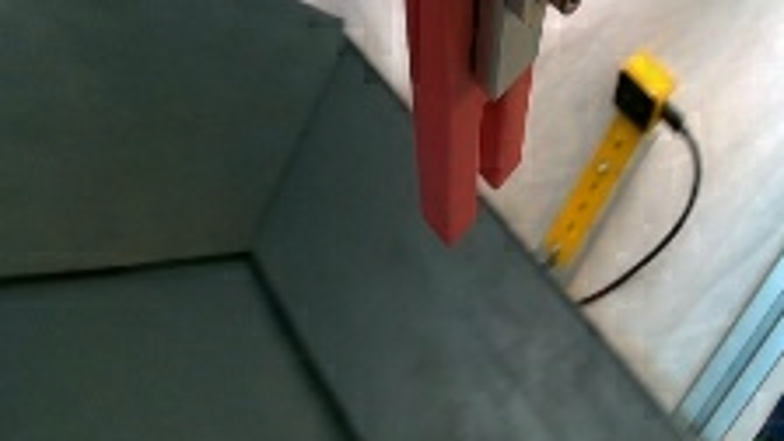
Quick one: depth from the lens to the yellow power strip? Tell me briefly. The depth of the yellow power strip is 49.2cm.
